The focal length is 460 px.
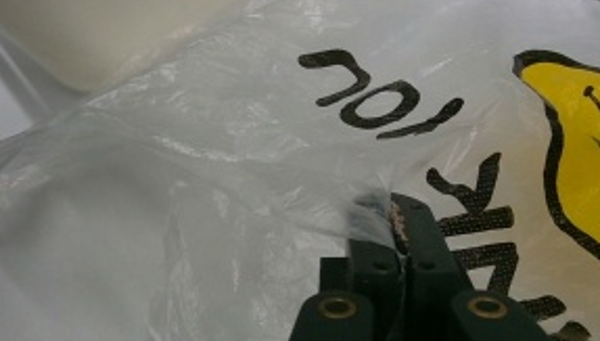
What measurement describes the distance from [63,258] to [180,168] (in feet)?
0.220

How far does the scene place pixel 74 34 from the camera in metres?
0.223

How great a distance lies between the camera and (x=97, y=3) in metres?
0.218

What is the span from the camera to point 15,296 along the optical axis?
0.701 feet

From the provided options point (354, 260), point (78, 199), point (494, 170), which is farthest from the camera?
point (78, 199)

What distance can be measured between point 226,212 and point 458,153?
0.106 meters

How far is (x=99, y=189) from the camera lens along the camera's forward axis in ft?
0.757

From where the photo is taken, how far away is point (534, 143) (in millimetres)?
187

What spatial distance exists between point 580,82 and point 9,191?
0.919ft

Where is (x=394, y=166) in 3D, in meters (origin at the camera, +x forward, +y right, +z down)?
(0.200, 0.042, -0.002)

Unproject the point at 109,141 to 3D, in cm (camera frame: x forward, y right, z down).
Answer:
(23.8, -9.5, -1.4)

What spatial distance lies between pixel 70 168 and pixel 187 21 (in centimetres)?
9.8

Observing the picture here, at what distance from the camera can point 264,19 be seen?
262 mm

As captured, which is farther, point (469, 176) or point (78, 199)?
point (78, 199)

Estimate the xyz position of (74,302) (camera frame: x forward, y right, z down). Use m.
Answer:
(0.206, -0.098, 0.058)

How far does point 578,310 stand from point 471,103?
9.8 cm

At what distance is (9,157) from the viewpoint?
24.9 cm

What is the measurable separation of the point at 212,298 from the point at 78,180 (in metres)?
0.097

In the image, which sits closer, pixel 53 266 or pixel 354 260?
pixel 354 260

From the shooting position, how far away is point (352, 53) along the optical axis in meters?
0.238

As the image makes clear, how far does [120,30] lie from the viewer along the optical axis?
0.235m

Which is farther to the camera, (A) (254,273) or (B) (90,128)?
(B) (90,128)

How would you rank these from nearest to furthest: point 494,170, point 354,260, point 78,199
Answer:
point 354,260 < point 494,170 < point 78,199
